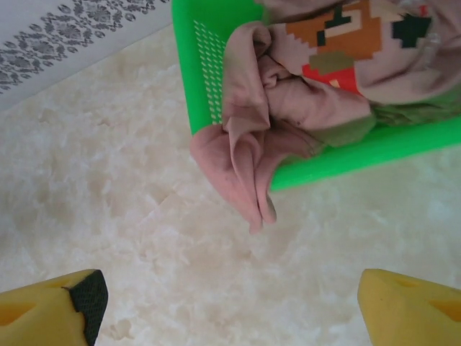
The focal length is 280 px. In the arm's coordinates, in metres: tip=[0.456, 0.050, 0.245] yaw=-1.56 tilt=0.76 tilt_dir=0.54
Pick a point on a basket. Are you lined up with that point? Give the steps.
Basket: at (198, 65)
Going straight down, the gripper lands at: (325, 245)
Offset right in the picture ≈ -0.094 m
Offset up in the picture ≈ 0.175 m
Picture right, in the arm's axes = (cos(yaw), sin(yaw)) = (cos(-1.56), sin(-1.56)) = (0.011, -1.000)
Picture up, in the arm's axes = (-sin(yaw), cos(yaw)) = (1.000, 0.011)
Move = offset right * picture right + offset up * picture up = -0.094 * (0.011, -1.000) + 0.175 * (1.000, 0.011) = (0.174, 0.096) m
Goal = tip + move = (0.456, 0.050) + (0.174, 0.096) = (0.630, 0.146) m
Distance to move = sqrt(0.174^2 + 0.096^2) = 0.199 m
Lined up (within 0.02 m)? 0.199 >= 0.02, so no
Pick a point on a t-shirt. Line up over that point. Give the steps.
T-shirt: at (281, 108)
Going straight down, the gripper lands at: (325, 245)
Offset right in the picture ≈ -0.022 m
Offset up in the picture ≈ 0.128 m
Picture right, in the arm's axes = (cos(yaw), sin(yaw)) = (cos(-1.56), sin(-1.56)) = (0.011, -1.000)
Picture up, in the arm's axes = (-sin(yaw), cos(yaw)) = (1.000, 0.011)
Move = offset right * picture right + offset up * picture up = -0.022 * (0.011, -1.000) + 0.128 * (1.000, 0.011) = (0.128, 0.023) m
Goal = tip + move = (0.456, 0.050) + (0.128, 0.023) = (0.584, 0.073) m
Distance to move = sqrt(0.128^2 + 0.023^2) = 0.130 m
Lined up before moving (within 0.02 m)? 0.130 >= 0.02, so no
